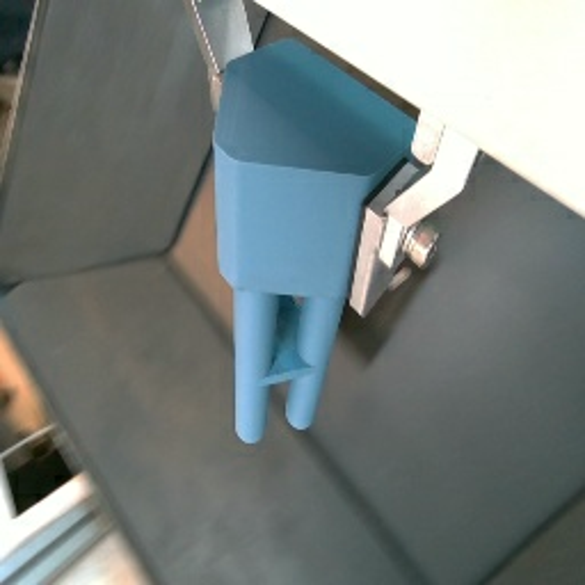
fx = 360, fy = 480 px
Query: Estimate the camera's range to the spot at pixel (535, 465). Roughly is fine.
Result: ~35 cm
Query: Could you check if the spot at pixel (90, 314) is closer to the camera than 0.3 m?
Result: No
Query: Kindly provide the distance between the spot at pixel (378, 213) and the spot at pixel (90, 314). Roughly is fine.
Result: ~48 cm
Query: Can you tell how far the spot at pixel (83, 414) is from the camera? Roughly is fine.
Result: ~44 cm
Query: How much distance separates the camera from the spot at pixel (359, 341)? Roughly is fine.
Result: ~38 cm
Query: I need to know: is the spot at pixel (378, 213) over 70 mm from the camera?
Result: Yes
